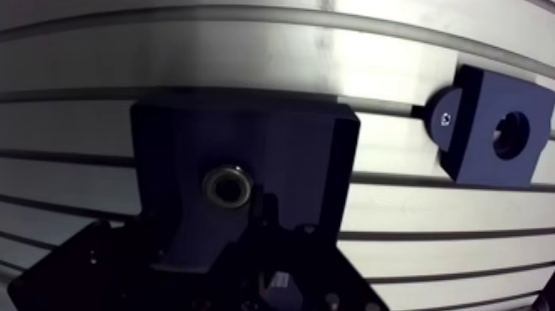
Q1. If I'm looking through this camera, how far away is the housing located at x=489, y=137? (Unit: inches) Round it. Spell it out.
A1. seven inches

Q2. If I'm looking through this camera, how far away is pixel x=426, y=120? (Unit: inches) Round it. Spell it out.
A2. seven inches

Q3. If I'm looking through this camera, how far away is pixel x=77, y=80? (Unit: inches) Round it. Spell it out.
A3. seven inches

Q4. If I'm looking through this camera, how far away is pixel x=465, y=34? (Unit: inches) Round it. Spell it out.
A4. seven inches

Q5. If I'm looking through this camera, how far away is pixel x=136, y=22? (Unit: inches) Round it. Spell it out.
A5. seven inches

